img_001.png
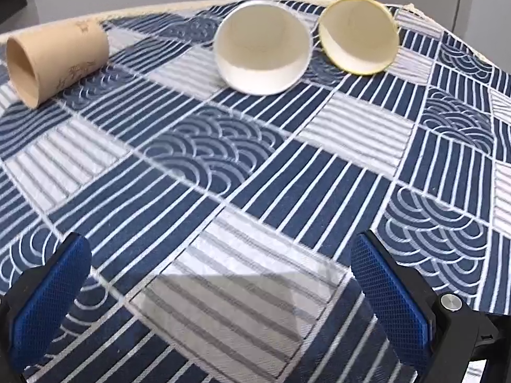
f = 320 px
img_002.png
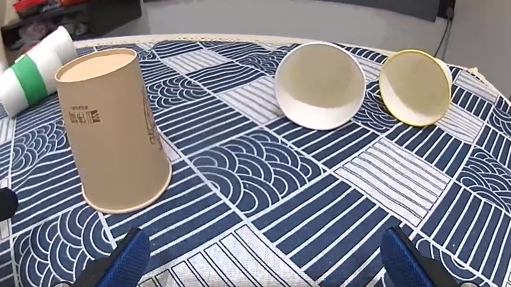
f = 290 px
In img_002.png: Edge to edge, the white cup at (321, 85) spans 3.0 inches.
